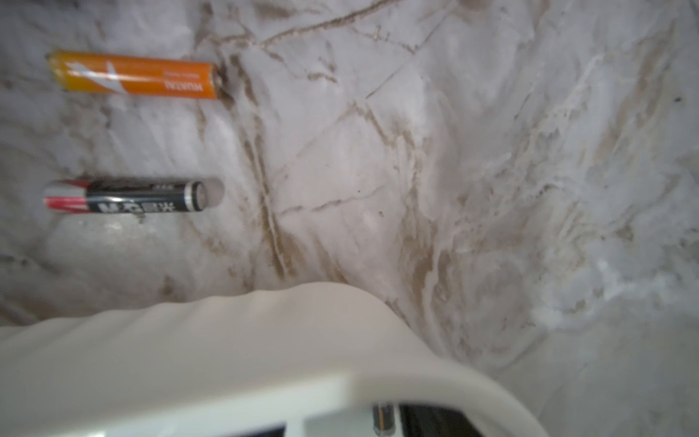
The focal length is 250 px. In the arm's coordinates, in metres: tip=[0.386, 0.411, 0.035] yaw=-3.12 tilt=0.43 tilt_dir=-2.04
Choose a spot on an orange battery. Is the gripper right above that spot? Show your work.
Orange battery: pixel (86, 71)
Spot straight below the gripper: (339, 336)
Gap right in the image ≈ -0.080 m
Gap up in the image ≈ 0.092 m
Image right, in the arm's axes = (cos(yaw), sin(yaw)) = (cos(-3.12), sin(-3.12)) = (-1.000, -0.022)
Image up, in the arm's axes = (-sin(yaw), cos(yaw)) = (0.022, -1.000)
Move = gap right × image right + gap up × image up = -0.080 × (-1.000, -0.022) + 0.092 × (0.022, -1.000) = (0.082, -0.090) m
Goal = tip + move = (0.386, 0.411) + (0.082, -0.090) = (0.468, 0.321) m
Distance to move = √(0.082² + (-0.090)²) = 0.122 m
Lined up (within 0.02 m)? 0.122 ≥ 0.02, so no
